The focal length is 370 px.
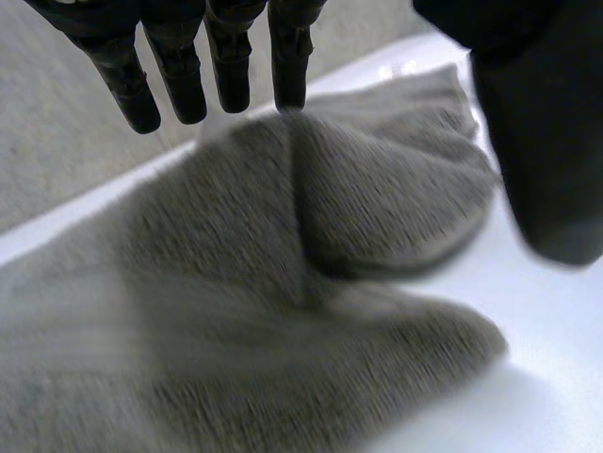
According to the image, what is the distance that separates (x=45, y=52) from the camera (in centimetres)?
53.8

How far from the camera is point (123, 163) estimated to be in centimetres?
63.5

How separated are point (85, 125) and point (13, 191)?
0.472 feet

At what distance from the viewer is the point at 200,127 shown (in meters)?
0.699

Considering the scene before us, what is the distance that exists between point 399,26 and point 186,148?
639 millimetres

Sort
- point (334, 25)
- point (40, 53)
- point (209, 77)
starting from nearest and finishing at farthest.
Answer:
point (40, 53)
point (209, 77)
point (334, 25)

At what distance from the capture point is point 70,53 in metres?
0.555

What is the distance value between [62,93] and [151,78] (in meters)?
0.136

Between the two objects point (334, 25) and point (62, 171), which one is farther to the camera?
point (334, 25)

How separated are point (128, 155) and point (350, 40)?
55.6 centimetres

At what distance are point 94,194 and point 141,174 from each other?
0.080 metres

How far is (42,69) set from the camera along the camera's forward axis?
54.1 centimetres

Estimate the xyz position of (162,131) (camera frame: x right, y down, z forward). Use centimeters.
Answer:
(-25.0, -17.5, 66.0)

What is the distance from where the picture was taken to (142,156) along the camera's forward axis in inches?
25.57

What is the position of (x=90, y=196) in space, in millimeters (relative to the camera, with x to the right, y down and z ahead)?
(-338, -53, 588)

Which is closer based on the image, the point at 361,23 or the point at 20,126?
the point at 20,126

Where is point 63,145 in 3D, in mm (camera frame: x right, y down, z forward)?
(-376, -132, 578)

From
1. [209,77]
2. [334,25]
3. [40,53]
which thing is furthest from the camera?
[334,25]

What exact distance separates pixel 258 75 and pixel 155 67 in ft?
0.661

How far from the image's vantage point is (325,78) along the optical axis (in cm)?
79.1

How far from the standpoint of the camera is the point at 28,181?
22.16 inches

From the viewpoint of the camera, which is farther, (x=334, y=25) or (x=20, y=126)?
(x=334, y=25)

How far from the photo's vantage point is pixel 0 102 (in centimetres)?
52.3
